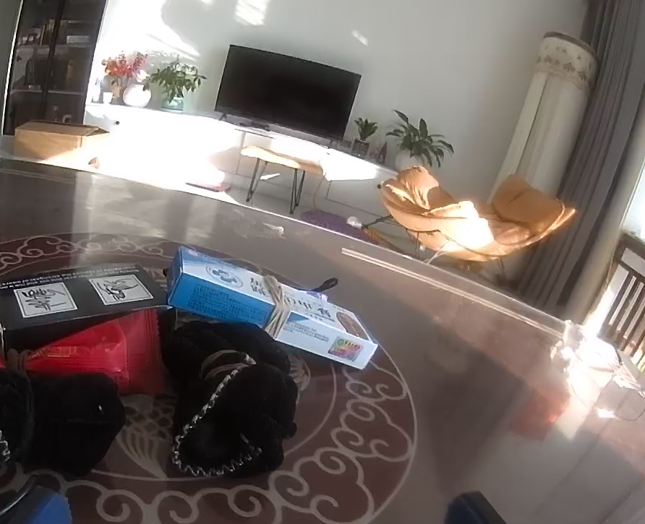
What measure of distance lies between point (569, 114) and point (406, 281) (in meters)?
2.55

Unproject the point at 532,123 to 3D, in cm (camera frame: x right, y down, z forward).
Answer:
(132.9, -93.3, 250.7)

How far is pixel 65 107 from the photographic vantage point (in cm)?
280.4

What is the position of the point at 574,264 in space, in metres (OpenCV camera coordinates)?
(1.436, -0.066, 2.253)

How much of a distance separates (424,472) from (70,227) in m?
0.36

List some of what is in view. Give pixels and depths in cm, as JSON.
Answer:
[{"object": "table", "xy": [501, 389], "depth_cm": 33.2}]

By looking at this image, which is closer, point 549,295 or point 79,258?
point 79,258

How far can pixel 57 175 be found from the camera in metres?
0.52

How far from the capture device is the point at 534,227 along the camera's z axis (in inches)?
79.22

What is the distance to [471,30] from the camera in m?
2.63

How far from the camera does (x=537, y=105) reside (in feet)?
8.07

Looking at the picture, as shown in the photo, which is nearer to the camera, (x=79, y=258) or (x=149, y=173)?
(x=79, y=258)

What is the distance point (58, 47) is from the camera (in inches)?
105.17

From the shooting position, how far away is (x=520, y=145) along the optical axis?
258.1 cm

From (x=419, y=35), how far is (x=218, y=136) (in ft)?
4.95

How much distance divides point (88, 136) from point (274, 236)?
2.54 meters

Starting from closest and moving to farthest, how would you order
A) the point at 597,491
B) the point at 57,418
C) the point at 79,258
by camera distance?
the point at 57,418, the point at 597,491, the point at 79,258

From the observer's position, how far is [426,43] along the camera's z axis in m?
2.70
